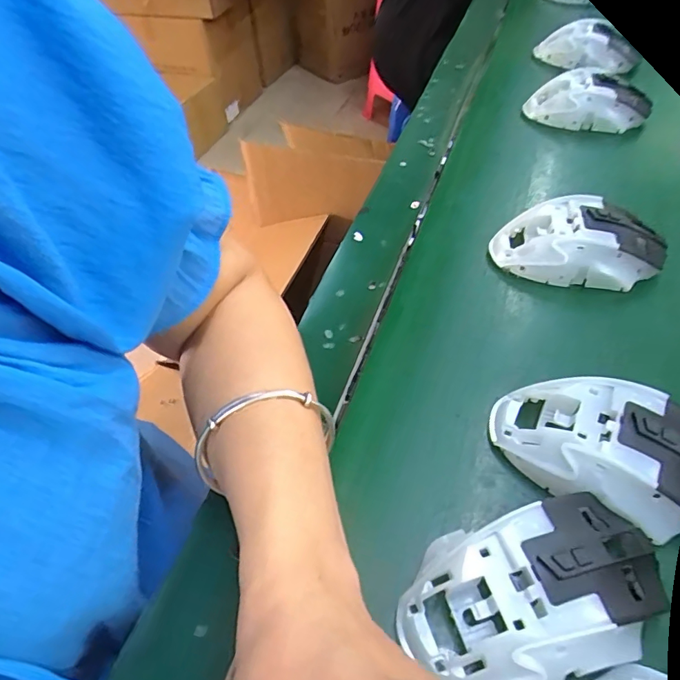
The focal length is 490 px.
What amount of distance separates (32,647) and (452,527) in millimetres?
178

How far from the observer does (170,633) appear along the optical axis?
0.734 feet

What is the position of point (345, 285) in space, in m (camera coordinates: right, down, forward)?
(0.004, -0.040, 0.363)

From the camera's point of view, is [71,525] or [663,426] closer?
[71,525]

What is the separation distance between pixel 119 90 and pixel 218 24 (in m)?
1.924

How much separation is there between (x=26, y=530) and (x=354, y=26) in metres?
1.829

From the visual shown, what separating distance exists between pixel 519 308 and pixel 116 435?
0.878 ft

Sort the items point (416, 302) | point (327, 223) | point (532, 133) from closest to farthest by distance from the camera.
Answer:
point (416, 302)
point (532, 133)
point (327, 223)

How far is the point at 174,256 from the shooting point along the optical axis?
0.652 feet

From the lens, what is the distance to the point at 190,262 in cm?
23.7

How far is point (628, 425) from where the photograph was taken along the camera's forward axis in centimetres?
23.7

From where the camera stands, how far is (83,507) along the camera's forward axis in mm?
173

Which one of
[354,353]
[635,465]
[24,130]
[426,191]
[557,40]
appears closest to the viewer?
[24,130]

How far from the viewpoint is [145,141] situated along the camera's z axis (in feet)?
0.583

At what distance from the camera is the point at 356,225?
40.2 cm

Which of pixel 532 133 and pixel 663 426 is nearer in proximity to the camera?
pixel 663 426

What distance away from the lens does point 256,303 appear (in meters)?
0.270

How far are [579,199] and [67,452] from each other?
352mm

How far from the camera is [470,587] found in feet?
0.708

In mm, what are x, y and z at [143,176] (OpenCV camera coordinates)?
(-73, -60, 181)

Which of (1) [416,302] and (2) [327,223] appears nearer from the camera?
(1) [416,302]

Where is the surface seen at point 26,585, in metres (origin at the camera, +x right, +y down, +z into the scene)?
(-0.099, 0.078, 0.155)

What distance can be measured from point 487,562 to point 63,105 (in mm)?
239
